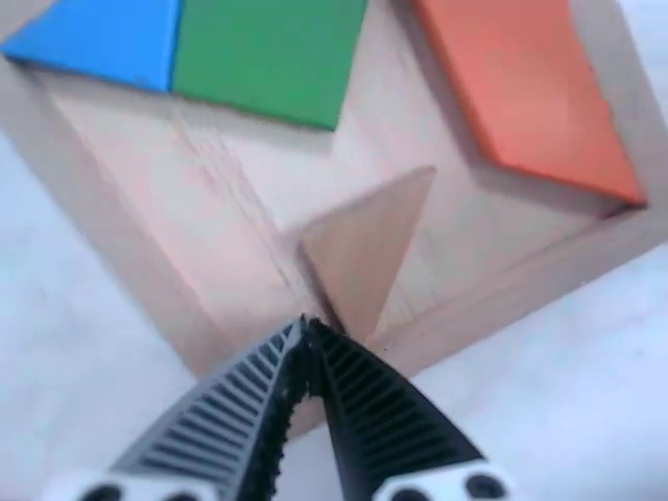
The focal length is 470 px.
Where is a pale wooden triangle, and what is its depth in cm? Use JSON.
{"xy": [364, 256], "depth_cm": 11.7}
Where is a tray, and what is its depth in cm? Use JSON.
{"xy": [78, 194], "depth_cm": 10.8}
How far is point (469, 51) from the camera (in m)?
0.098
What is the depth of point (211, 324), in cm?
12.0
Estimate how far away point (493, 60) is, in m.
0.098
